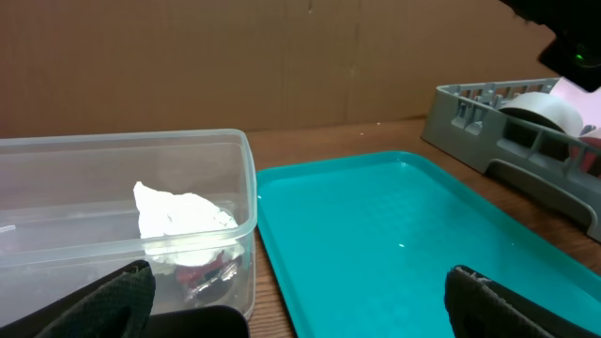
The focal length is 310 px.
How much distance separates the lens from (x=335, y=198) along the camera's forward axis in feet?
1.391

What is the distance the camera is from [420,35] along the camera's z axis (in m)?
0.618

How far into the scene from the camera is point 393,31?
1.964 feet

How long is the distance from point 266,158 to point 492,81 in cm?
58.9

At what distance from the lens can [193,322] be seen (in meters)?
0.218

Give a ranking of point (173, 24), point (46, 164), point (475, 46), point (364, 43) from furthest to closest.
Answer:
1. point (475, 46)
2. point (364, 43)
3. point (173, 24)
4. point (46, 164)

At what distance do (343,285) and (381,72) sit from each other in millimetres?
479

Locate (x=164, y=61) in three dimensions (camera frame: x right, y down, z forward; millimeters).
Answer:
(-233, -185, 515)

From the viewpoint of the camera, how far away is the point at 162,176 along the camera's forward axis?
1.197ft

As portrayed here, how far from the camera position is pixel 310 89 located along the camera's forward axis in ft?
1.999

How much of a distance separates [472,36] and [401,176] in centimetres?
40.7

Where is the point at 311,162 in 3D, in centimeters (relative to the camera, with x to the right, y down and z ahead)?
(1.5, -1.1, 47.4)

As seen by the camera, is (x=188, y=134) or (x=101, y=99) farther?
(x=101, y=99)

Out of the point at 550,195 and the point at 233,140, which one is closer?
the point at 233,140

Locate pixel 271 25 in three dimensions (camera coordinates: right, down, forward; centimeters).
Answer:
(-5.2, -25.3, 53.2)

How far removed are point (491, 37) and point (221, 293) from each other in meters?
0.756

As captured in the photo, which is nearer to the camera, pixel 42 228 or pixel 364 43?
pixel 42 228

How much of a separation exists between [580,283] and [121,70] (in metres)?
0.677

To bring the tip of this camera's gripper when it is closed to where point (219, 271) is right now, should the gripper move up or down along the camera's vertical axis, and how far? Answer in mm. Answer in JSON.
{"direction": "down", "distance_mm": 42}

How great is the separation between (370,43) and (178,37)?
353 mm

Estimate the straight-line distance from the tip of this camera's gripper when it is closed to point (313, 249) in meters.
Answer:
0.250

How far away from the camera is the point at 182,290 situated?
0.736 feet

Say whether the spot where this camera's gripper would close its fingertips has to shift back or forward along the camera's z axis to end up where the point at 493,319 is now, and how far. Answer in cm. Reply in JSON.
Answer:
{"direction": "back", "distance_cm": 2.2}

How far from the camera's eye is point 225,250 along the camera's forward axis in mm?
216

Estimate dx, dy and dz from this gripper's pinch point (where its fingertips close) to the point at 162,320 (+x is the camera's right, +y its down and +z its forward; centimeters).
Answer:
(-9.8, 7.4, 12.0)

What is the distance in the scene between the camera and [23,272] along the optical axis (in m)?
0.185

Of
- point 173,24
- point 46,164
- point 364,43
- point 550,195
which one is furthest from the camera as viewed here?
point 364,43
